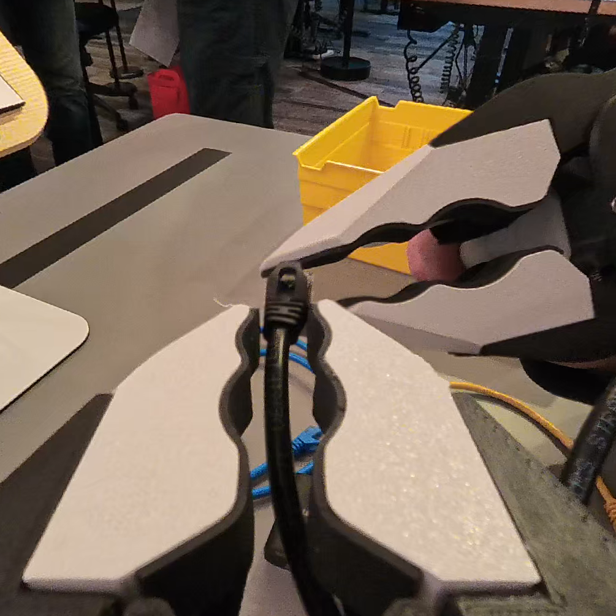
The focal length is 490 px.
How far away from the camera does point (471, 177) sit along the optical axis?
16.0 cm

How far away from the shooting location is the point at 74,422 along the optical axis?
8.4 centimetres

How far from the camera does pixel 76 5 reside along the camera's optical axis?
2584 mm

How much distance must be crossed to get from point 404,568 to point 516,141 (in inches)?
5.63

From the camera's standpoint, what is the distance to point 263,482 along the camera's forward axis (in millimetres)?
314

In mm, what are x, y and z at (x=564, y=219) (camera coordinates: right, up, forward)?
(88, 29, 179)

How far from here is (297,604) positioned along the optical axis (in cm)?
25.4

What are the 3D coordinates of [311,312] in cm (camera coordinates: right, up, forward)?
(0.1, -0.2, 12.0)

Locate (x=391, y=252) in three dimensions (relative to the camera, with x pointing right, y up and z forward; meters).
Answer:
(0.081, 0.051, 0.501)

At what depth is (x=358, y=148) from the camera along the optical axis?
622 mm

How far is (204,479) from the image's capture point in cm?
7.4

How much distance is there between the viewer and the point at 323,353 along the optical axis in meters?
0.105

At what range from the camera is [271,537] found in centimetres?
26.7
